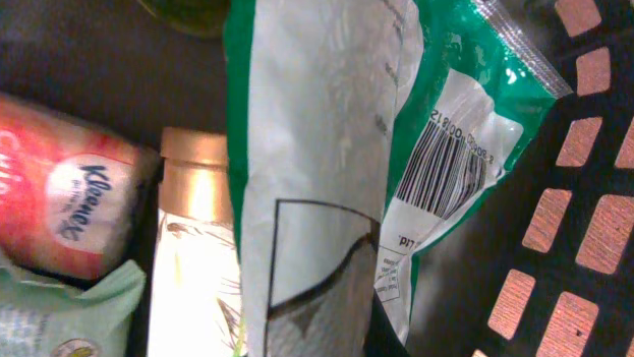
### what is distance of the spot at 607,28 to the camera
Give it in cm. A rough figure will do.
12 centimeters

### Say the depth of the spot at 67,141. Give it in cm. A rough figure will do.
11 centimeters

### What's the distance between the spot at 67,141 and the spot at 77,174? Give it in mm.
12 millimeters

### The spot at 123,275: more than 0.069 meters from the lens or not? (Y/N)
Y

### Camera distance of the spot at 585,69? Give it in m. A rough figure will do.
0.13 meters

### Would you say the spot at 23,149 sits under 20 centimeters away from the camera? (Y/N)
Y

